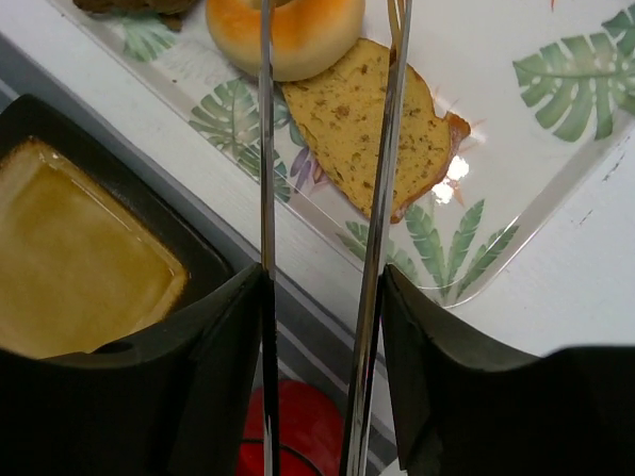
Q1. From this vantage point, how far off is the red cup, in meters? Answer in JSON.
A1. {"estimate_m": 0.252}

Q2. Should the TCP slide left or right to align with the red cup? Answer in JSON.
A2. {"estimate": "left"}

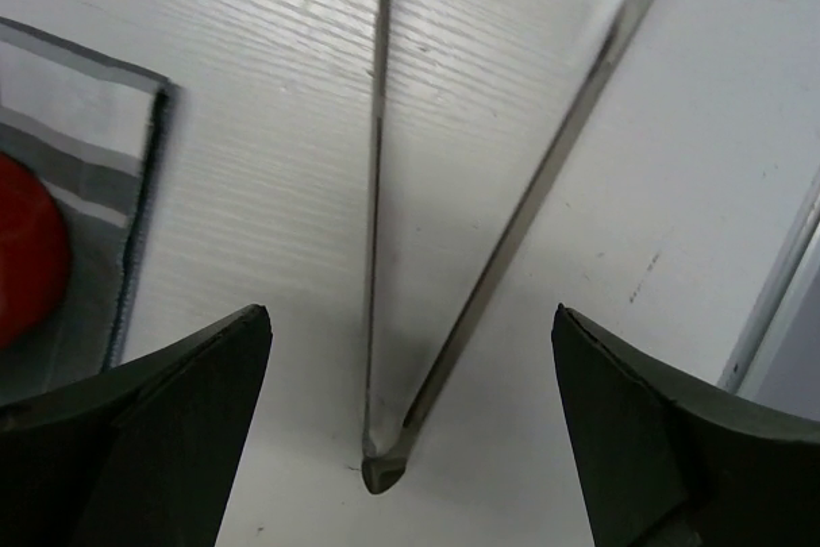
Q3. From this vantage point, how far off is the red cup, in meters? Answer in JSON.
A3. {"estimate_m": 0.187}

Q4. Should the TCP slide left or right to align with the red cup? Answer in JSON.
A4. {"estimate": "left"}

